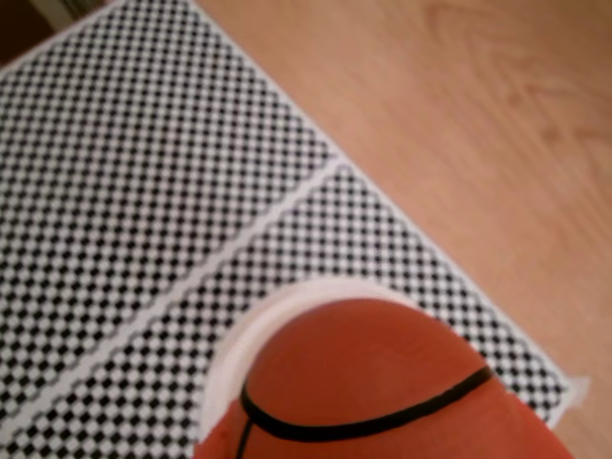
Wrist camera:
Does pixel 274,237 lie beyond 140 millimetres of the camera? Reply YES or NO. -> YES
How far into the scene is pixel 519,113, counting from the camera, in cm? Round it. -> about 26 centimetres
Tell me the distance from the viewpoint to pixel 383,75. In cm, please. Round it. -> about 25 centimetres
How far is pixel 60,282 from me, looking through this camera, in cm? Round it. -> about 20 centimetres
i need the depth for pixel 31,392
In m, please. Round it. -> about 0.19 metres
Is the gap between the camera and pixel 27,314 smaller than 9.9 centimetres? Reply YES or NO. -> NO
